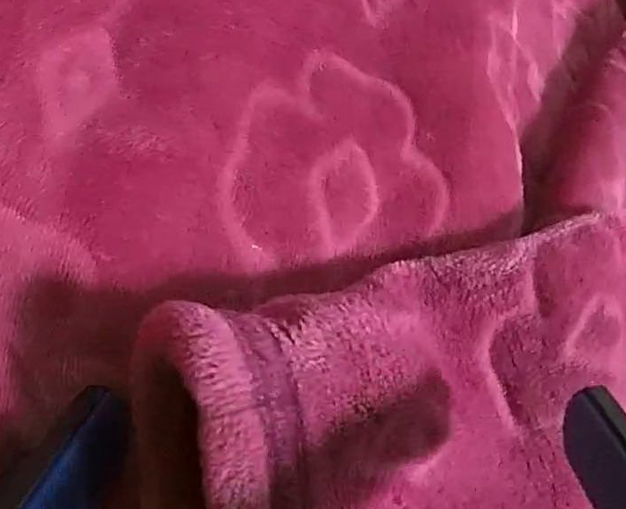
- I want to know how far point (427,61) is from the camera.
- The photo places point (427,61) at a depth of 17.1 centimetres.
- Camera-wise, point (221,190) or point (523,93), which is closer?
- Between point (221,190) and point (523,93), the lens is nearest to point (221,190).
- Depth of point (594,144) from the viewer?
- The z-distance from the camera to point (594,144) is 20.3 centimetres.
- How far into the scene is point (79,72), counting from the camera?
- Point (79,72) is at a depth of 11.6 centimetres.
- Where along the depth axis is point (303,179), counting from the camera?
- The camera sees point (303,179) at a depth of 14.3 centimetres.
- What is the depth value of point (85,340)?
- In this image, the depth of point (85,340) is roughly 11.0 centimetres.
